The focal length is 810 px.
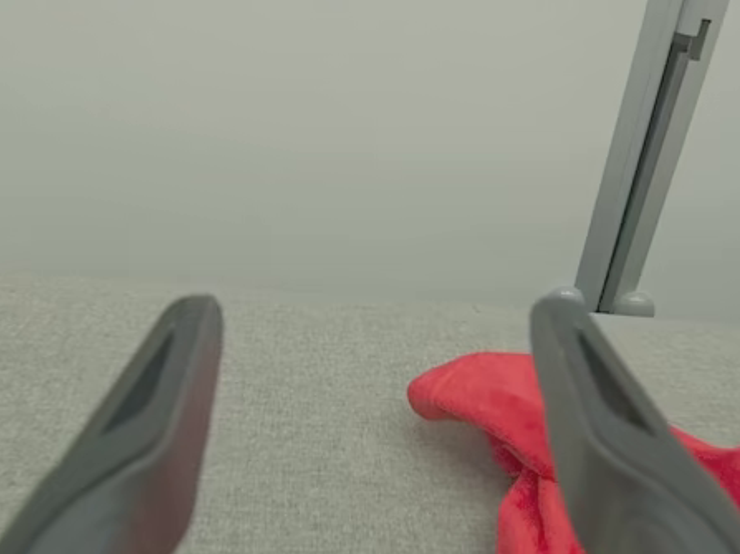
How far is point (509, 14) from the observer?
0.666m

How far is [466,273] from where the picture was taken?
2.537ft

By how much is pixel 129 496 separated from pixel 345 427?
0.270m

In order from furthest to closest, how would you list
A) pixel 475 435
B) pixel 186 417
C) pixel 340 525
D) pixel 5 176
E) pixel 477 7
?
pixel 5 176
pixel 477 7
pixel 475 435
pixel 340 525
pixel 186 417

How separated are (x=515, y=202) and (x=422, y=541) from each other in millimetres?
495

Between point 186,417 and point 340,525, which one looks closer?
point 186,417

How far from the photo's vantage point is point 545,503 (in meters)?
0.271

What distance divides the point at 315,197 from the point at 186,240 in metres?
0.127

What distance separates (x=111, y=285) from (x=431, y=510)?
0.238 meters

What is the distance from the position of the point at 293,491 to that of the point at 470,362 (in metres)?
0.086

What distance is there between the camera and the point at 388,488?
12.19 inches

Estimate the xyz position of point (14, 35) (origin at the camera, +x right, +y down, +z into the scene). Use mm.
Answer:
(-291, -197, 672)

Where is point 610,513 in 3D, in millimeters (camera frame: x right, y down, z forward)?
(23, 23, 77)

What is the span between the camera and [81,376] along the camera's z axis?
36.4 cm

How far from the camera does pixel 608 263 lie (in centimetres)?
76.9

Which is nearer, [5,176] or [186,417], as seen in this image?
[186,417]

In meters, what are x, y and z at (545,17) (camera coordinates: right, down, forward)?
(0.144, -0.214, 0.668)

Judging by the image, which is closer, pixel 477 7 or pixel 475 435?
pixel 475 435

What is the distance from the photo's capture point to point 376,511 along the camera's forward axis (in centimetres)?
29.7

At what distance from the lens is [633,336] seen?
440mm

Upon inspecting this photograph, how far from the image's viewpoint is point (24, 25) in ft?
2.198

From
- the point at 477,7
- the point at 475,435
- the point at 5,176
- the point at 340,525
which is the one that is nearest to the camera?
the point at 340,525

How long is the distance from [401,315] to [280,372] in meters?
0.090
